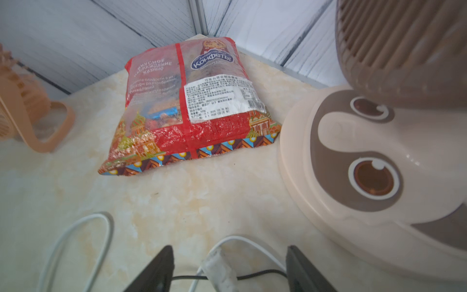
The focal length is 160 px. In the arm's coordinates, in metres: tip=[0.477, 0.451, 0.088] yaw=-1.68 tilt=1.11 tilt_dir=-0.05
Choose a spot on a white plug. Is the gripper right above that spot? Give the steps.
White plug: pixel (220, 270)
Where the gripper would land: (240, 259)
Error right in the picture ≈ -0.017 m
Error up in the picture ≈ -0.008 m
Picture right, in the arm's axes = (cos(yaw), sin(yaw)) = (cos(-1.68), sin(-1.68)) = (-0.109, -0.994)
Picture up, in the arm's axes = (-sin(yaw), cos(yaw)) = (0.994, -0.109)
Move = error right × picture right + error up × picture up = -0.017 × (-0.109, -0.994) + (-0.008) × (0.994, -0.109) = (-0.006, 0.018) m
Goal = tip + move = (0.477, 0.451) + (-0.006, 0.018) = (0.471, 0.469) m
Length of the move = √((-0.006)² + 0.018²) = 0.019 m
Lined up (within 0.02 m)? 0.019 < 0.02, so yes
